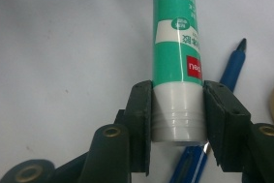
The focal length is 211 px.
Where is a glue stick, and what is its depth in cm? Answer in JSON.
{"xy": [177, 52], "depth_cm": 8.4}
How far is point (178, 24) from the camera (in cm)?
8.8
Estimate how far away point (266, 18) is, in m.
0.180
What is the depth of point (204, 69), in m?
0.157
